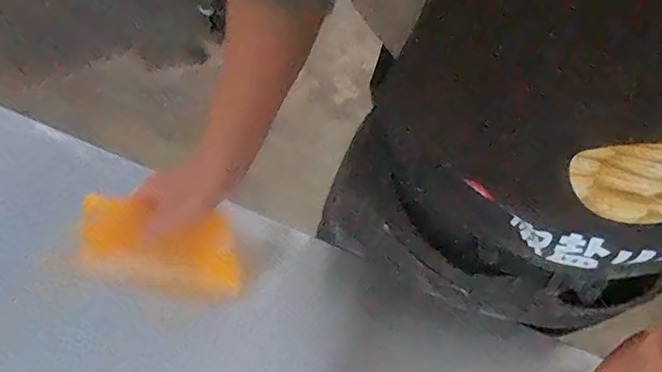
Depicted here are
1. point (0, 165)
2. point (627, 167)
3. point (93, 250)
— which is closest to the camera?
point (627, 167)

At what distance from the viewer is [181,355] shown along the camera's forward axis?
66.2cm

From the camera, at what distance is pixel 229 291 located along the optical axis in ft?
2.332

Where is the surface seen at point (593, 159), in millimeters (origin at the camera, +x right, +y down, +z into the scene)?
(159, -16, 320)

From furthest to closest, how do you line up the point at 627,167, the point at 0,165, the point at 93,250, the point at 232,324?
the point at 0,165 → the point at 232,324 → the point at 93,250 → the point at 627,167

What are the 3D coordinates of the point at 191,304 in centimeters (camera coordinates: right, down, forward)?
(-18.1, 15.3, 68.3)

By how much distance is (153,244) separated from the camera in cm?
65.0

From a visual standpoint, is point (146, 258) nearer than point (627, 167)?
No

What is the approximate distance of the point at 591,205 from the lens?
34.3 cm

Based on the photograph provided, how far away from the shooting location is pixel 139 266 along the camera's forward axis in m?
0.642

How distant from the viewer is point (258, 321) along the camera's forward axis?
28.42 inches

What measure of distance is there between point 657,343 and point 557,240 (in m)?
0.274

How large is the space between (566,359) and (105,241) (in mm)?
662

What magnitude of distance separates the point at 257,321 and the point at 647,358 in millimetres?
463

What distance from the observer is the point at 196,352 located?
67.3 centimetres

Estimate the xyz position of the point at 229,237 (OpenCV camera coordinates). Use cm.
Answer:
(-13.8, 7.0, 71.3)

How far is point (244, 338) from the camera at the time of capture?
710 millimetres

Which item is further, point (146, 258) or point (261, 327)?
point (261, 327)

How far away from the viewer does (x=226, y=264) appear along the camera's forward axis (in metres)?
0.712

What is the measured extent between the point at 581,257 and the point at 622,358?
0.274 m

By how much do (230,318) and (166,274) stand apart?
0.107 meters

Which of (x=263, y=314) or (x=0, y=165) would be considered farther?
(x=0, y=165)

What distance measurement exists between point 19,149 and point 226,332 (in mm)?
510
